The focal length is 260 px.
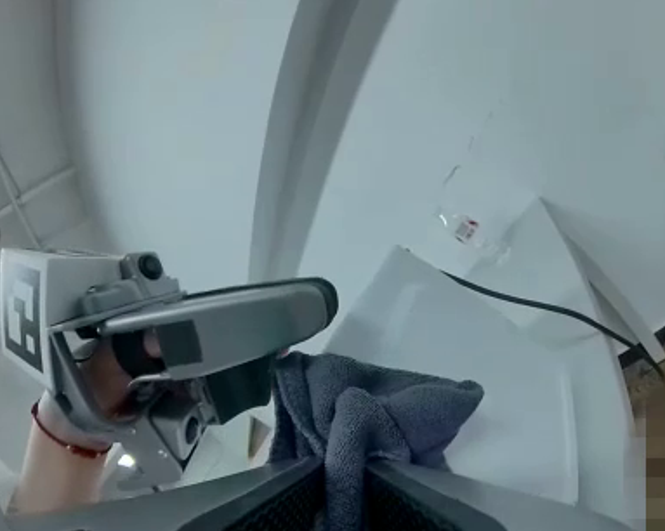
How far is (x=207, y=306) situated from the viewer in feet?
0.345

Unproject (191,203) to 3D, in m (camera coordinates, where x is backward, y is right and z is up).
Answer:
(-1.069, -0.588, 0.280)

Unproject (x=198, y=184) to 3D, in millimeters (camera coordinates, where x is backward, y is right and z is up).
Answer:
(-993, -516, 332)

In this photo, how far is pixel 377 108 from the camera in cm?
72.6

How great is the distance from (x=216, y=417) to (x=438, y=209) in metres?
0.673

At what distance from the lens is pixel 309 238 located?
41.90 inches

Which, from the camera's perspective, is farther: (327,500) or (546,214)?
(546,214)

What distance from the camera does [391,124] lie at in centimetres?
73.1

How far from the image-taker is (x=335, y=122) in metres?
0.797

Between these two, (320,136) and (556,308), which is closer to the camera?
(556,308)

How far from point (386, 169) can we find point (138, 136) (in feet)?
3.525

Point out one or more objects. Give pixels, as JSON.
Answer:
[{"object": "microwave", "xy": [507, 361]}, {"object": "cloth", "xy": [372, 406]}]

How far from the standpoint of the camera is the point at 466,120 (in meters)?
0.637

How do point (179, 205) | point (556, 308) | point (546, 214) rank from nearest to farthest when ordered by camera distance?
point (556, 308), point (546, 214), point (179, 205)

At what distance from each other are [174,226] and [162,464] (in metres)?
1.321

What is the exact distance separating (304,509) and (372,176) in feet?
2.818

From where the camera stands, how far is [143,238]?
4.673 ft

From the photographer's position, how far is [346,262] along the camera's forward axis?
1.045 metres
